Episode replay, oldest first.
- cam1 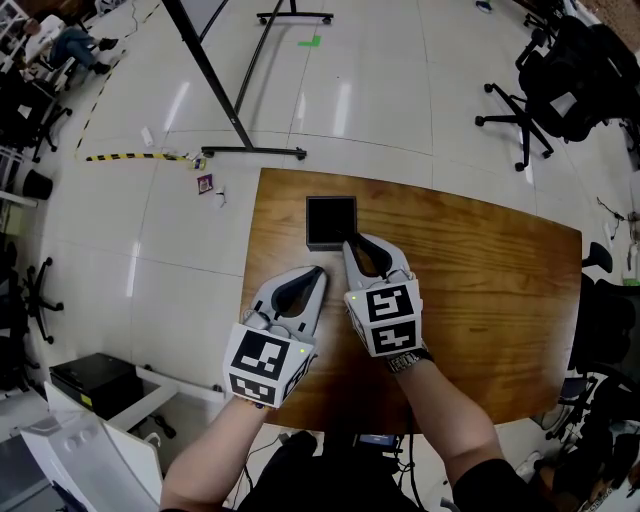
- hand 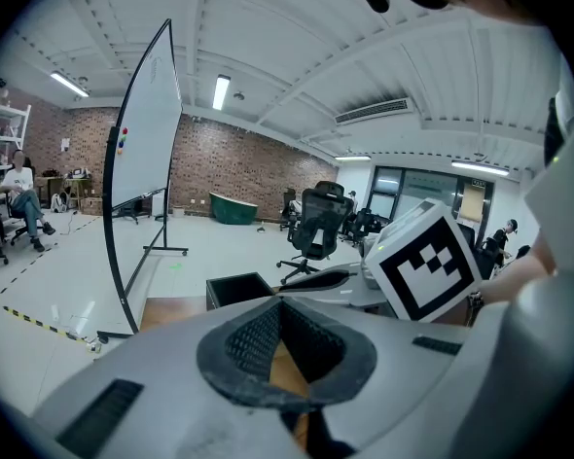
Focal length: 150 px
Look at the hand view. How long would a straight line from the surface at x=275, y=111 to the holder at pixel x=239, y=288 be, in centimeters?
around 394cm
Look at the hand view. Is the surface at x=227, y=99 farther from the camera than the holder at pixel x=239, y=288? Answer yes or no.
yes
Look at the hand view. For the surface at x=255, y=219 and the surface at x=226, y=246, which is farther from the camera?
the surface at x=255, y=219
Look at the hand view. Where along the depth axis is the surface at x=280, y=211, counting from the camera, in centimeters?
around 464cm
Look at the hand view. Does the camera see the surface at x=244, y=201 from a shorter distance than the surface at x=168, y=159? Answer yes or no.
no
